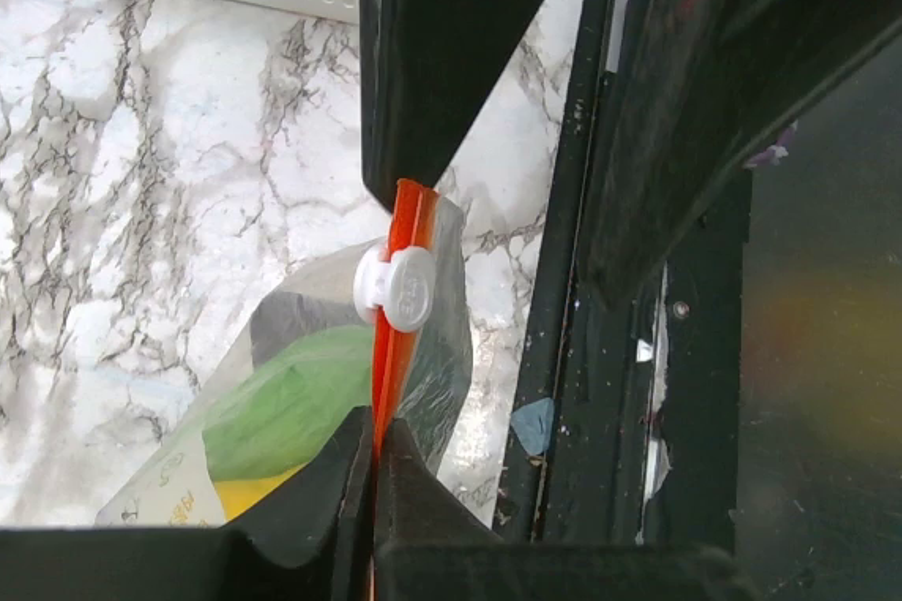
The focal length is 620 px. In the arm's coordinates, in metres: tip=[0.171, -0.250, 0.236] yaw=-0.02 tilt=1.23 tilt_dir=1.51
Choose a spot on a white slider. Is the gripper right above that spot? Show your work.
White slider: at (402, 283)
Going straight down, the gripper lands at: (375, 434)
Gap right in the picture ~ 0.001 m
Gap up in the picture ~ 0.021 m
Picture right, in the arm's axes = (cos(yaw), sin(yaw)) = (cos(-0.02), sin(-0.02)) = (1.000, -0.020)
Picture up, in the arm's axes = (-sin(yaw), cos(yaw)) = (0.020, 1.000)
Move = gap right * picture right + gap up * picture up = 0.001 * (1.000, -0.020) + 0.021 * (0.020, 1.000) = (0.001, 0.021) m
Target = tip + move = (0.171, -0.250) + (0.001, 0.021) = (0.172, -0.229) m
Distance to move = sqrt(0.001**2 + 0.021**2) = 0.021 m
Lined up (within 0.02 m)? 0.021 >= 0.02, so no
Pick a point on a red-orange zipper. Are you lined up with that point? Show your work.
Red-orange zipper: at (402, 223)
Going straight down, the gripper lands at: (375, 434)
Gap right in the picture ~ 0.000 m
Gap up in the picture ~ 0.030 m
Picture right, in the arm's axes = (cos(yaw), sin(yaw)) = (cos(-0.02), sin(-0.02)) = (1.000, -0.020)
Picture up, in the arm's axes = (-sin(yaw), cos(yaw)) = (0.020, 1.000)
Move = gap right * picture right + gap up * picture up = 0.000 * (1.000, -0.020) + 0.030 * (0.020, 1.000) = (0.001, 0.030) m
Target = tip + move = (0.171, -0.250) + (0.001, 0.030) = (0.172, -0.220) m
Distance to move = sqrt(0.001**2 + 0.030**2) = 0.030 m
Lined up (within 0.02 m)? 0.030 >= 0.02, so no
